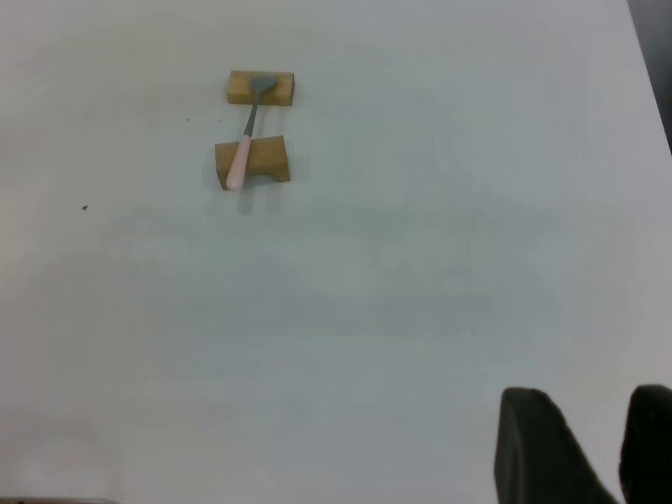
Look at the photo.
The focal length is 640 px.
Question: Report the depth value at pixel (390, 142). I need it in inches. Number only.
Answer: 23.7

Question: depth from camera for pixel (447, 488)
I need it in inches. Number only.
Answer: 17.7

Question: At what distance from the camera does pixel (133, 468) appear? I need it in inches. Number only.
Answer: 18.1

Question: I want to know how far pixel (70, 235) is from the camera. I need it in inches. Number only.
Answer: 21.8

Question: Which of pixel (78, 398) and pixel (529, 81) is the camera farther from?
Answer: pixel (529, 81)

